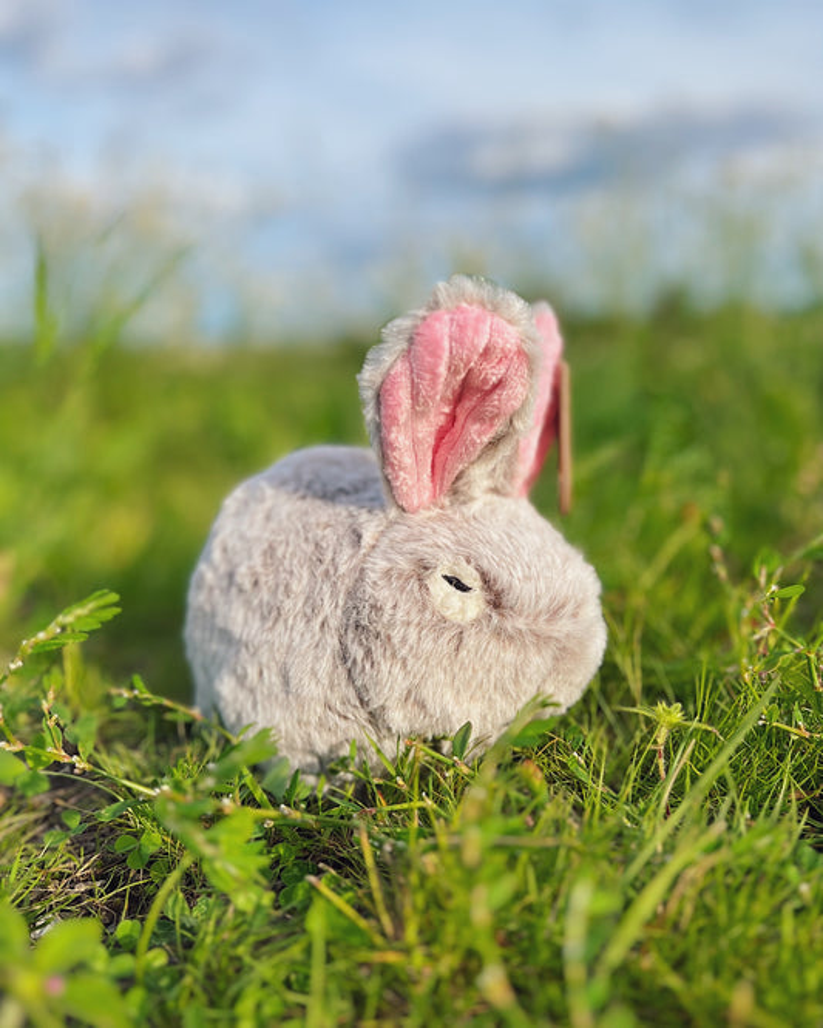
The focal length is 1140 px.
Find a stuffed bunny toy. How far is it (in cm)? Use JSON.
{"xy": [403, 554], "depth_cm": 40.2}
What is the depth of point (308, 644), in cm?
40.9
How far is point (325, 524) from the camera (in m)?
0.432
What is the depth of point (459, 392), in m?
0.410
